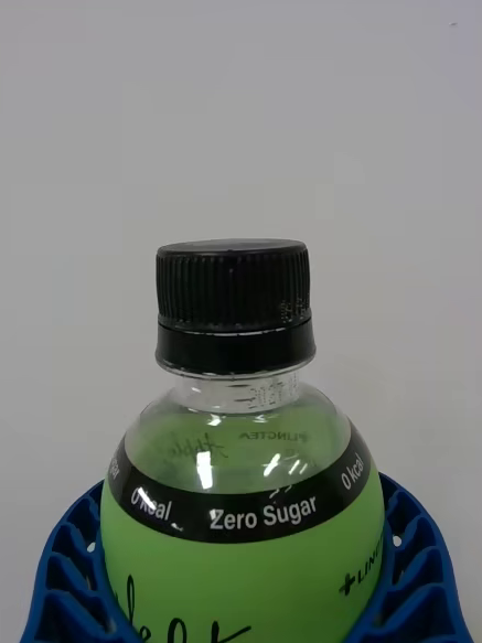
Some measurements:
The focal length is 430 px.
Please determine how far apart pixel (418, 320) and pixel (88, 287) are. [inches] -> 7.6 in.
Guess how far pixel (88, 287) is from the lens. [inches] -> 10.5 in.
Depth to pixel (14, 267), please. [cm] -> 27.3 cm.
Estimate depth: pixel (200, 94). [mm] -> 241 mm.
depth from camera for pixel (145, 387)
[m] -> 0.269 m.
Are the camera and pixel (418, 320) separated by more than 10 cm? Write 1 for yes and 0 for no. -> 1
